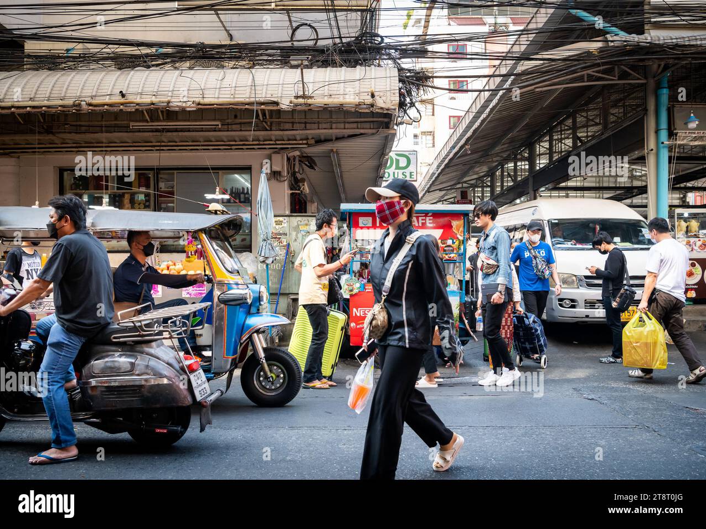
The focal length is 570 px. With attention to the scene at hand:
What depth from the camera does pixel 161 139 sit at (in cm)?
1171

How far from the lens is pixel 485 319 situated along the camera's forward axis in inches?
266

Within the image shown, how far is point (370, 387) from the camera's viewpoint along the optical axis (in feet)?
11.8

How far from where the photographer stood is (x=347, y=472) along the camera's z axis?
13.3 feet

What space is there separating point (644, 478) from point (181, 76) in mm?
9814

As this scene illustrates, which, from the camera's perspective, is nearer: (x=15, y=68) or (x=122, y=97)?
(x=122, y=97)

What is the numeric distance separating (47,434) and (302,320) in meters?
2.99

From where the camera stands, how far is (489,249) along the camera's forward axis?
6.89 m

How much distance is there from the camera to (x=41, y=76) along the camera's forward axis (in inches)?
427

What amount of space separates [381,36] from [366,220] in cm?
437

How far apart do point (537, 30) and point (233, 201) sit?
22.5ft

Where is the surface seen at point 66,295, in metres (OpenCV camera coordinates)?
(-2.13, 0.23, 4.25)

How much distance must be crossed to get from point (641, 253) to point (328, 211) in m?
6.26

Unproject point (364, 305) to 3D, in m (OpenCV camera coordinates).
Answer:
(0.16, 0.61, 8.45)

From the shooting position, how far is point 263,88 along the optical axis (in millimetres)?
10259

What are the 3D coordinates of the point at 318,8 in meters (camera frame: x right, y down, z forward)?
(-0.79, -5.80, 12.95)

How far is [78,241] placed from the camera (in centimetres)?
425

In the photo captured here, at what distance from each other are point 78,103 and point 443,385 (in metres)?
7.82

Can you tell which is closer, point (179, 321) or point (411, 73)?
point (179, 321)

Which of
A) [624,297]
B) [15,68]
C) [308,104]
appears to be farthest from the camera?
[15,68]

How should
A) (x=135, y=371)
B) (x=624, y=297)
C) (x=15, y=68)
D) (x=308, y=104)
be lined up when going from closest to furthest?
1. (x=135, y=371)
2. (x=624, y=297)
3. (x=308, y=104)
4. (x=15, y=68)

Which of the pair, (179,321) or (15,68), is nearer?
(179,321)

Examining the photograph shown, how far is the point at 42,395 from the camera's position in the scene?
165 inches
